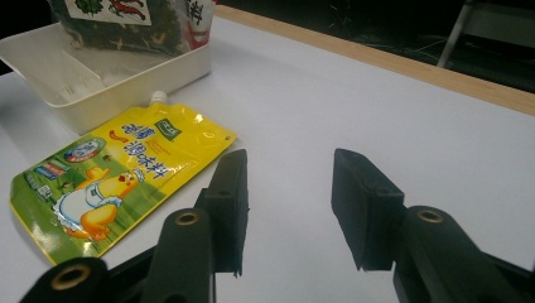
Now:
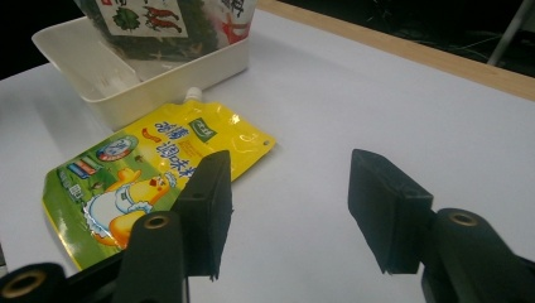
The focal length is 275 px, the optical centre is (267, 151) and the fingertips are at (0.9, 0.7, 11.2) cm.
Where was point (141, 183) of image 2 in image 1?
[110, 180]
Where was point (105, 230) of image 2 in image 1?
[76, 224]
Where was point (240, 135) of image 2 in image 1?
[203, 132]
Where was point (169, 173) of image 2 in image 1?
[137, 169]
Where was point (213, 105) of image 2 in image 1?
[178, 107]
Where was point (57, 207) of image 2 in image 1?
[26, 207]
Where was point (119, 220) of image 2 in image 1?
[89, 214]
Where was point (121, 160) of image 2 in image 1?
[90, 160]
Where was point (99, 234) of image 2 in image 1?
[70, 228]
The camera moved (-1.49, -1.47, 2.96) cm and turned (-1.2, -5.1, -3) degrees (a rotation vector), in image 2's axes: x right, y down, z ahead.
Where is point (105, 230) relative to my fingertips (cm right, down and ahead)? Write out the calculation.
In image 1: (76, 224)
Lens distortion: small
Corrected for the turn = (76, 224) rotated by (1.2, 5.1, 3) degrees = (108, 205)
Disparity in y = 205 - 230 = -25 px
Pixels from centre = 205 - 151 = 54 px
Depth = (focal length * move down - pixels from centre * move ahead) / disparity = (275 * (-1.47) - 54 * 2.96) / (-25) = (-404.25 - 159.84) / (-25) = -564.09 / (-25) = 22.6 cm
Right of the camera = (x - centre x) * depth / focal length = (105 - 267) * 22.6 / 275 = -13.3 cm
Down from the camera = (y - centre y) * depth / focal length = (230 - 151) * 22.6 / 275 = 6.5 cm
From the fingertips = (right, down, depth) - fingertips = (-13.3, 6.5, 22.6) - (0.9, 0.7, 11.2) = (-14.2, 5.8, 11.4) cm
Between the fingers? no
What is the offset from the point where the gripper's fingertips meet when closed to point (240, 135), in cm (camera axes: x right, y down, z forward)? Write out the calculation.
In image 1: (203, 132)
Lens distortion: small, but the parallax is too slight for a reliable depth
Depth ~ 30.0 cm
Right of the camera = (x - centre x) * depth / focal length = (240 - 267) * 30.0 / 275 = -2.9 cm
Down from the camera = (y - centre y) * depth / focal length = (135 - 151) * 30.0 / 275 = -1.7 cm
From the fingertips = (right, down, depth) - fingertips = (-2.9, -1.7, 30.0) - (0.9, 0.7, 11.2) = (-3.8, -2.4, 18.8) cm
Between the fingers? no
